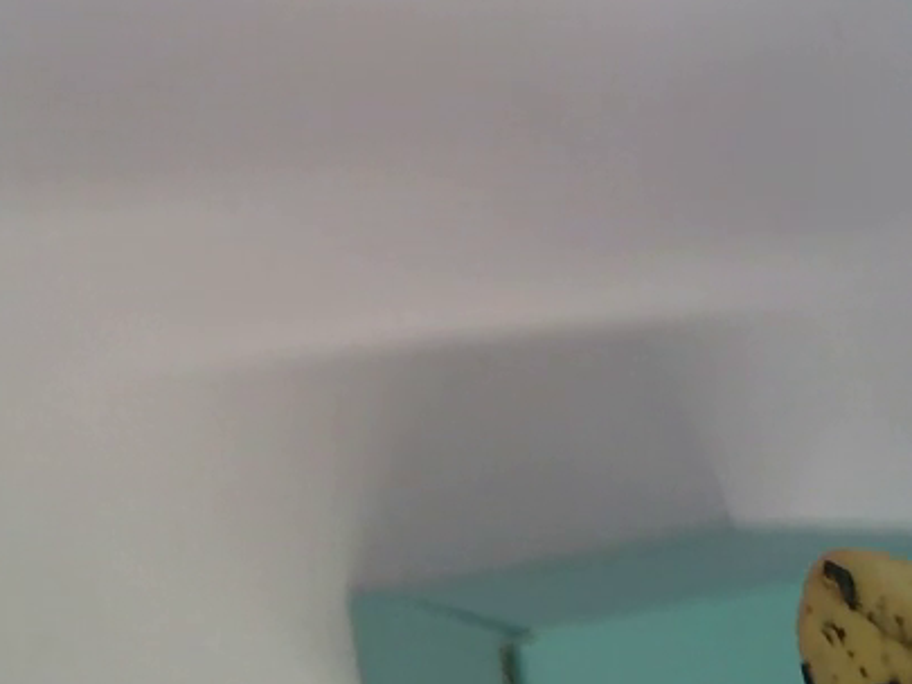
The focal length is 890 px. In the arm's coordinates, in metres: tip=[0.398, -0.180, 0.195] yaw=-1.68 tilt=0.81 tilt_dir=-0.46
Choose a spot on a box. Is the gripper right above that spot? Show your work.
Box: at (622, 678)
Spot straight below the gripper: (150, 555)
Offset right in the image ~ 0.086 m
Offset up in the image ~ -0.023 m
Image right, in the arm's axes = (cos(yaw), sin(yaw)) = (cos(-1.68), sin(-1.68)) = (-0.109, -0.994)
Image up, in the arm's axes = (-sin(yaw), cos(yaw)) = (0.994, -0.109)
Move = offset right * image right + offset up * image up = 0.086 * (-0.109, -0.994) + (-0.023) * (0.994, -0.109) = (-0.032, -0.083) m
Goal = tip + move = (0.398, -0.180) + (-0.032, -0.083) = (0.366, -0.263) m
Length of the move = sqrt((-0.032)**2 + (-0.083)**2) = 0.089 m
Lined up (within 0.02 m)? 0.089 >= 0.02, so no
